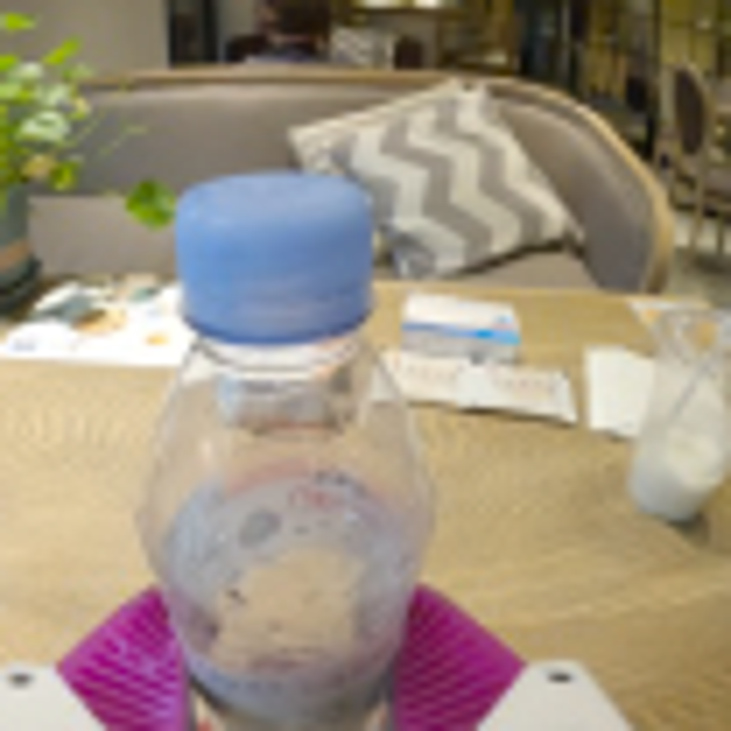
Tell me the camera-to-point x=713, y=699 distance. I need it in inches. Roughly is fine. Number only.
9

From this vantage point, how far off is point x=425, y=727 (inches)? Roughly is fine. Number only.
3

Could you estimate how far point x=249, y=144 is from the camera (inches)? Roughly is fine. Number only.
54

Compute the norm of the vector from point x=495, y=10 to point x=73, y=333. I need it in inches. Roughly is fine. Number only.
240

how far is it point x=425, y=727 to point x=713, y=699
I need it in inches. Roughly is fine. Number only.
9

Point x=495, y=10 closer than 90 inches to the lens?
No.

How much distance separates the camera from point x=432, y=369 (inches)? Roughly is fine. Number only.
18

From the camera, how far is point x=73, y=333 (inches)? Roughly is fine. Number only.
19

